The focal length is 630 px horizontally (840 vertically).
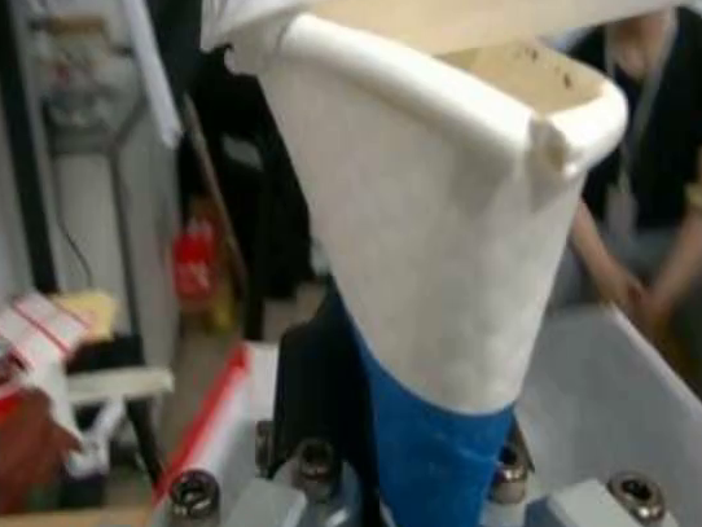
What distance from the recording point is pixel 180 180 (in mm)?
2638

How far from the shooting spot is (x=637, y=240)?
5.617 ft

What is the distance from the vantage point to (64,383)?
1.038m

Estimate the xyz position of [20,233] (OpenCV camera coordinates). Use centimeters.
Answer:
(-65.5, -4.4, 120.4)

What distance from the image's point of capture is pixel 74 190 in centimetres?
155.6

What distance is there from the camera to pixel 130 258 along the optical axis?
5.559ft

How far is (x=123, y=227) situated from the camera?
1.653 metres

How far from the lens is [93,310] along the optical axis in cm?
118.5

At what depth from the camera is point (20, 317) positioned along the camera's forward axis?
45.26 inches

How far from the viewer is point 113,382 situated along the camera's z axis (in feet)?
3.597

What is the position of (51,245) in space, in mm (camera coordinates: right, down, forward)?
(-609, -27, 1239)

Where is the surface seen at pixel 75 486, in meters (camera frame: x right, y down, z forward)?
(-0.420, 0.255, 0.924)
